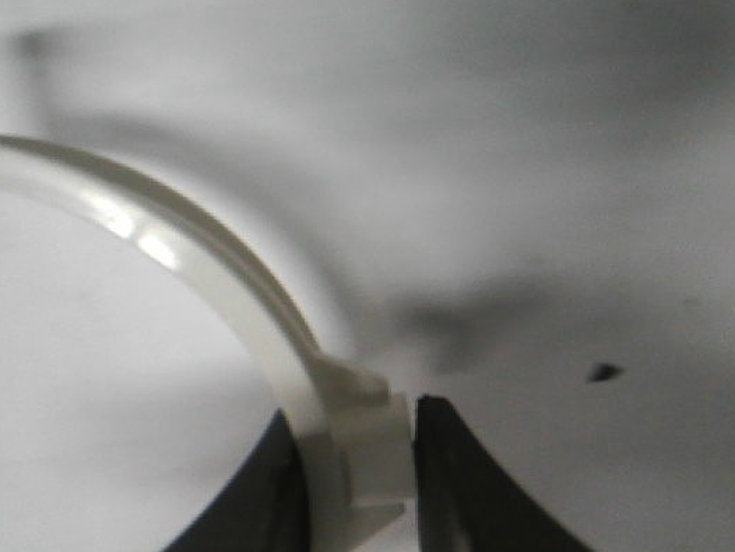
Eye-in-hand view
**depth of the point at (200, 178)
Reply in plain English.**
Estimated at 0.130 meters.

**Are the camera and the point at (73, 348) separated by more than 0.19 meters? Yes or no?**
no

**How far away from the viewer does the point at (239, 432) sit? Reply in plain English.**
Approximately 0.143 meters.

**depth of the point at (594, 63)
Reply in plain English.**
Roughly 0.122 meters.

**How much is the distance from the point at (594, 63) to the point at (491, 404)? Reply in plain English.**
Approximately 0.067 meters.

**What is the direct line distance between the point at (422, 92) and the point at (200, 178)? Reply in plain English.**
My estimate is 0.045 meters.

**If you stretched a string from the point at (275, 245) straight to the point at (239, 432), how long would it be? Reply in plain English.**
Somewhere around 0.041 meters.

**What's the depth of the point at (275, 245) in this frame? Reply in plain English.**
Roughly 0.133 meters from the viewpoint.

